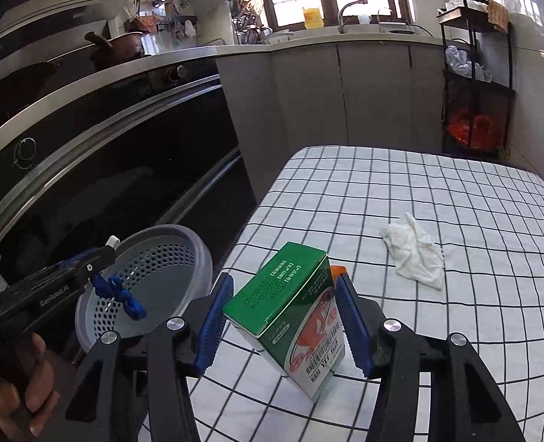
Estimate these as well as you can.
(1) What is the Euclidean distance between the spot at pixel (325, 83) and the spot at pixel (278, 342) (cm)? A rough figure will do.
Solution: 124 centimeters
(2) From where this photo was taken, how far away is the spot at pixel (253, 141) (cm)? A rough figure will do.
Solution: 99 centimeters
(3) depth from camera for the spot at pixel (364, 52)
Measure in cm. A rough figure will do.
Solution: 85 centimeters
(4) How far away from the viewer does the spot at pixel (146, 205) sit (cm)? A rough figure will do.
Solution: 54 centimeters
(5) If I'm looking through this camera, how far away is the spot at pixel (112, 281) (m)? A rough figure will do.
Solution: 0.20 meters
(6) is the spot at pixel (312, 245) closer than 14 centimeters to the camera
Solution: Nope
